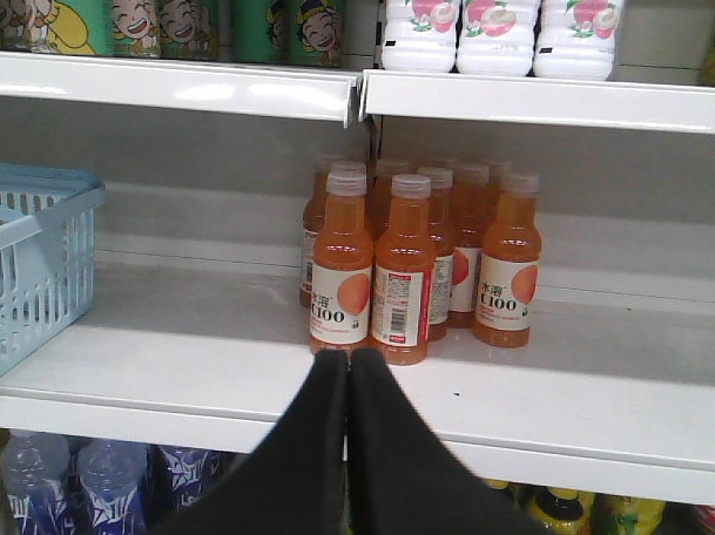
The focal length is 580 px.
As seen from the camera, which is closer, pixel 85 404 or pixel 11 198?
pixel 85 404

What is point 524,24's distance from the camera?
1.543 ft

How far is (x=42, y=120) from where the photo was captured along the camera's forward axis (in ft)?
2.64

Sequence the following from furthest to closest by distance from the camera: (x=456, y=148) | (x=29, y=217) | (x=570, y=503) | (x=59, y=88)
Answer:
(x=456, y=148)
(x=570, y=503)
(x=29, y=217)
(x=59, y=88)

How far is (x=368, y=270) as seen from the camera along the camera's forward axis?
0.60 metres

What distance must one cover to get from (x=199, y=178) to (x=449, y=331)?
0.41 m

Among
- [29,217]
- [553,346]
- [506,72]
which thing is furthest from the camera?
[553,346]

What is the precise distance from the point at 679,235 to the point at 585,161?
0.16 m

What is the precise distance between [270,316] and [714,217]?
587 mm

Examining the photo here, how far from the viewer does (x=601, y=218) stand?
78.2 centimetres

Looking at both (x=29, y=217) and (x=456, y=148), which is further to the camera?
(x=456, y=148)

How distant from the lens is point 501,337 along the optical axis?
2.198 feet

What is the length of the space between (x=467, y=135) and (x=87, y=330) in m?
0.52

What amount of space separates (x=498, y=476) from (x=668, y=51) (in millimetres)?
543

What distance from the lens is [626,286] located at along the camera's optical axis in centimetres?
80.5

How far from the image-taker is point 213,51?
0.69m

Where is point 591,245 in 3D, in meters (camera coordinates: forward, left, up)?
(0.794, -0.316, 0.030)

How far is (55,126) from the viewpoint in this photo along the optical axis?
0.81 meters

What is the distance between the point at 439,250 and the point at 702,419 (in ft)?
0.96

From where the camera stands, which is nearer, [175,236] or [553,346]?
[553,346]

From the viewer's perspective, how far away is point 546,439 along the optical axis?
0.52 meters

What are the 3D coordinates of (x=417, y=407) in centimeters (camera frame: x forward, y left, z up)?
(54.8, -5.5, -13.1)

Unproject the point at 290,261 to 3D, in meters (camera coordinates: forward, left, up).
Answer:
(0.841, 0.098, 0.009)
